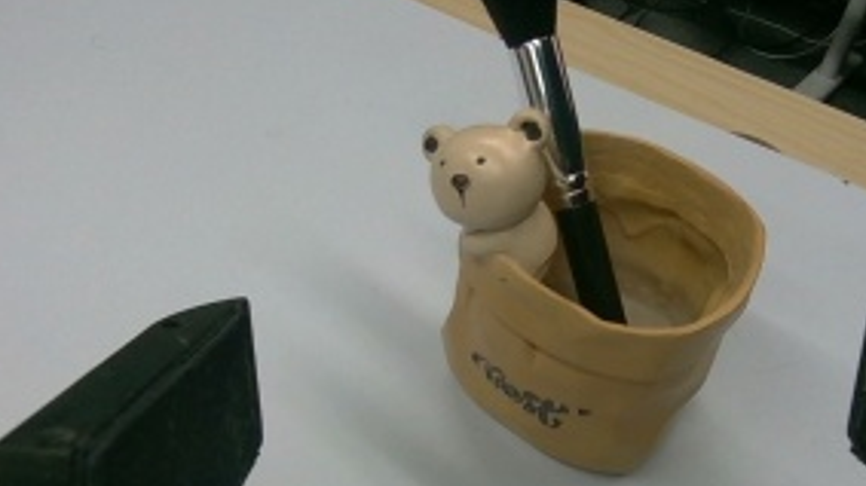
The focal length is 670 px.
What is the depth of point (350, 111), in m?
0.33
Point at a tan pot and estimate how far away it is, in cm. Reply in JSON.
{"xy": [586, 383], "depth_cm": 16.8}
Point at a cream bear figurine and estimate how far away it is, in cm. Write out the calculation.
Position in the image: (488, 157)
Opposite edges: (437, 200), (543, 191)
Size in pixels = sqrt((543 - 437)**2 + (200 - 191)**2) = 106 px
Actual size ~ 2.5 cm
Depth = focal length * actual size / size in pixels = 670 * 2.5 / 106 = 15.8 cm
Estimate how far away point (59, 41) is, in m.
0.36
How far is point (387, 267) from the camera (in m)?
0.26
